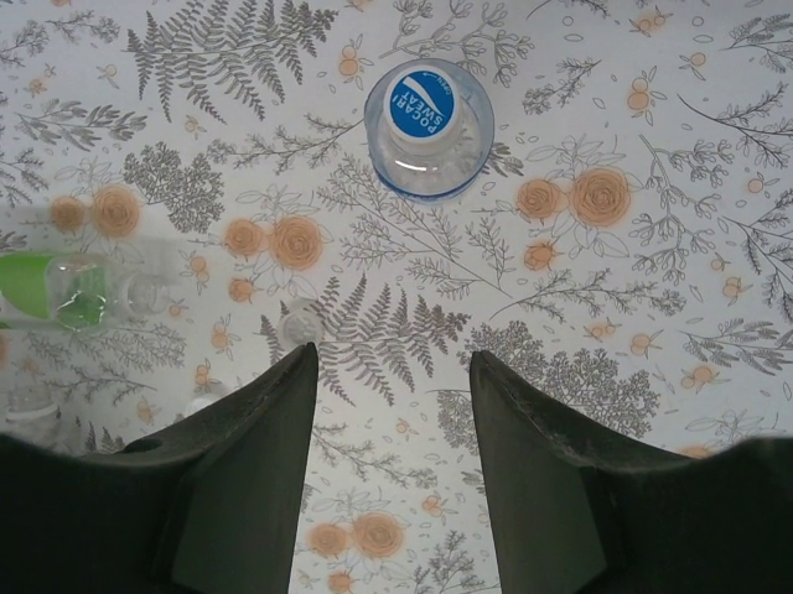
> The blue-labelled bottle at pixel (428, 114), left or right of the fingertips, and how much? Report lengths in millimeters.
right 12 millimeters
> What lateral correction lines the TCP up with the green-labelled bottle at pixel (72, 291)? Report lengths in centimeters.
left 23 centimeters
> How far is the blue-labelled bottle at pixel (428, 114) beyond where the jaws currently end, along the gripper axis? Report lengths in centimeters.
approx. 9 centimeters
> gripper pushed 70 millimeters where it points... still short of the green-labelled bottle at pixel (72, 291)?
yes
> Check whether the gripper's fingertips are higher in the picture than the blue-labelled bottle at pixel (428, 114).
no
